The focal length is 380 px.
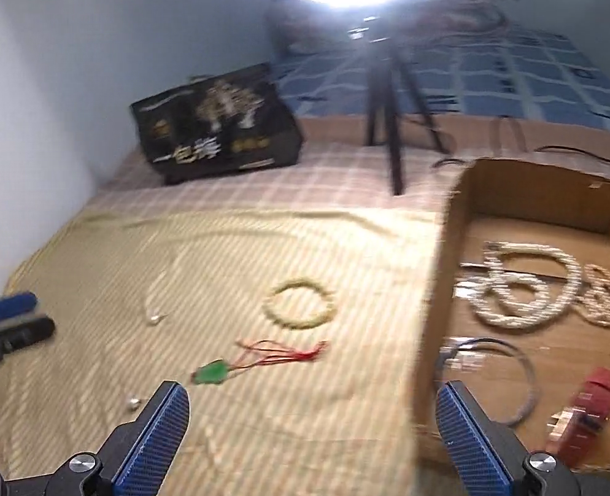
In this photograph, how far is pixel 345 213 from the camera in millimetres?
393

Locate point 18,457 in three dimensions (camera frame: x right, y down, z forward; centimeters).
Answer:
(-29.8, 20.4, 25.8)

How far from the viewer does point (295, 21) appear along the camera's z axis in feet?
3.44

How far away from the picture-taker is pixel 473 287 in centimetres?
27.9

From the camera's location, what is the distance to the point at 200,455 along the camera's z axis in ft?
0.78

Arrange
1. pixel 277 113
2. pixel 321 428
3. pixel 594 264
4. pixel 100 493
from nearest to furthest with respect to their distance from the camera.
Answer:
pixel 100 493 < pixel 321 428 < pixel 594 264 < pixel 277 113

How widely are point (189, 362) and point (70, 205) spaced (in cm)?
48.0

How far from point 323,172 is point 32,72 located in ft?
1.78

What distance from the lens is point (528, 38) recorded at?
0.99 meters

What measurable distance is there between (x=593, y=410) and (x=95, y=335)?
1.430 ft

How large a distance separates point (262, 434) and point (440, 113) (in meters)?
0.57

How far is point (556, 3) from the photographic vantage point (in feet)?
3.36

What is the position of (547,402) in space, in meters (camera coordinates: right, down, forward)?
(0.161, 0.098, 0.197)

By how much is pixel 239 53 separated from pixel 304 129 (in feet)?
1.93

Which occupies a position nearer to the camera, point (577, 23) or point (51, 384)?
point (51, 384)

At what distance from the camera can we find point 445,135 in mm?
498

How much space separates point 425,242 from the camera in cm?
34.3

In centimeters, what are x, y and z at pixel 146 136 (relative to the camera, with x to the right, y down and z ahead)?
(-24.4, -17.6, 53.3)

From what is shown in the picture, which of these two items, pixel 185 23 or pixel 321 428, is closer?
pixel 321 428

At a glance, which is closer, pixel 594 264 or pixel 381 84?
pixel 594 264

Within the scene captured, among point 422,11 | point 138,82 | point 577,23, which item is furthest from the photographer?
point 577,23

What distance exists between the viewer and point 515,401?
205 mm

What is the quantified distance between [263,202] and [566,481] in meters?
0.44
